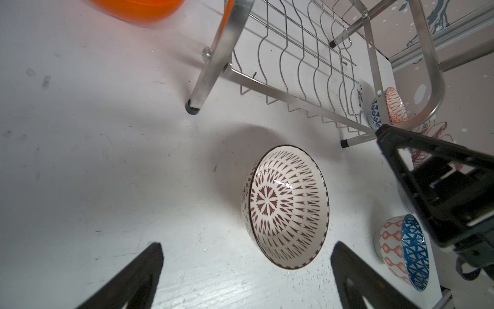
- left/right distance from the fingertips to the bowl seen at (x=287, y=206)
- Right by 5.6 centimeters.
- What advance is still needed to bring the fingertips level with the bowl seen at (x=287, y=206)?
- 11.1 centimeters.
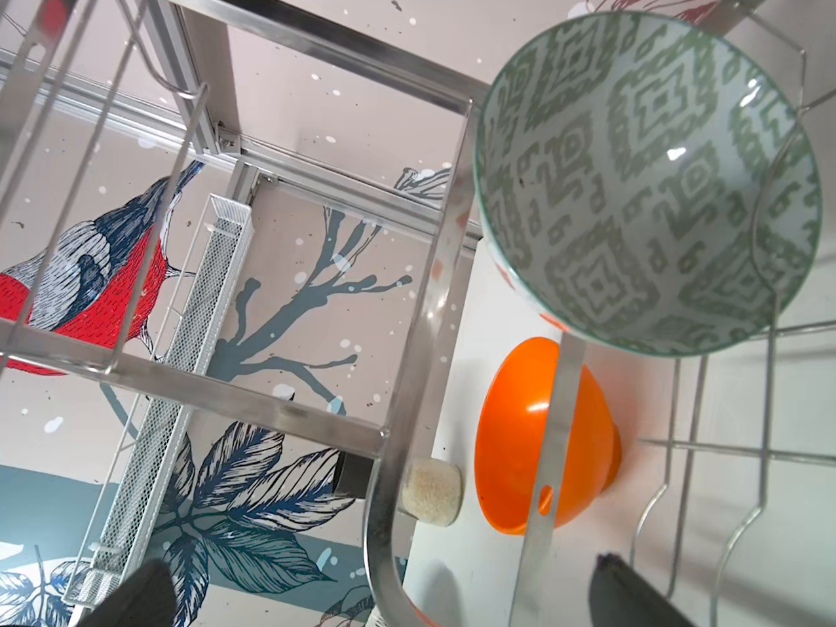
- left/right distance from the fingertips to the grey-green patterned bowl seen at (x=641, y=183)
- Right by 11.4 centimeters.
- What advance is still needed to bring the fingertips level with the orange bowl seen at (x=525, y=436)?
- 18.2 centimeters.
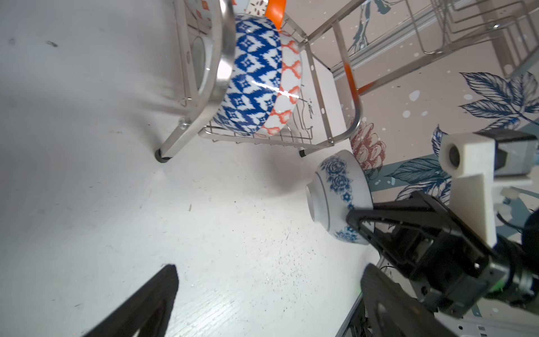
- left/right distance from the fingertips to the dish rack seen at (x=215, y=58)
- Left by 3.4 centimeters.
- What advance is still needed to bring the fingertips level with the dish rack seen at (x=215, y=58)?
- 8.3 centimeters.
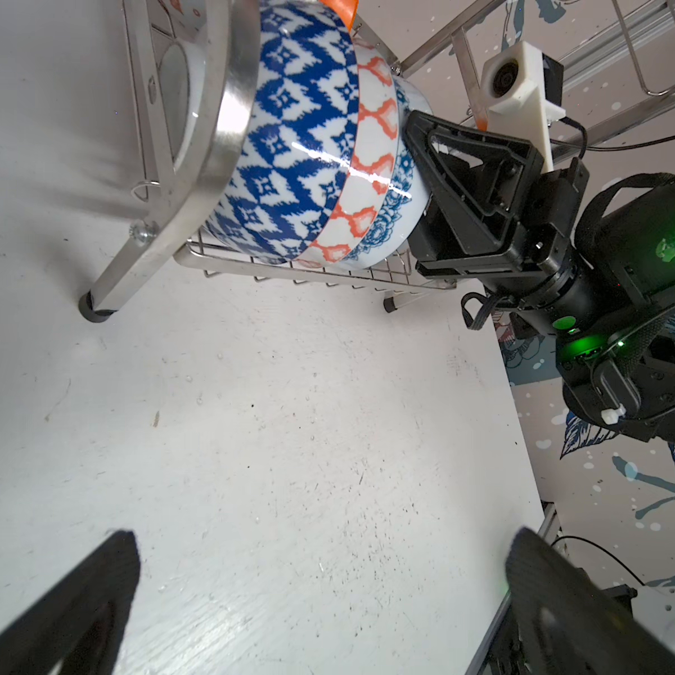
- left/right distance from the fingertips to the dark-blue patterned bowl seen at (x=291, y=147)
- Left by 1.0 centimeters.
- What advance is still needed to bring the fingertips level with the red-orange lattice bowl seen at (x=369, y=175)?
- 12.8 centimeters.
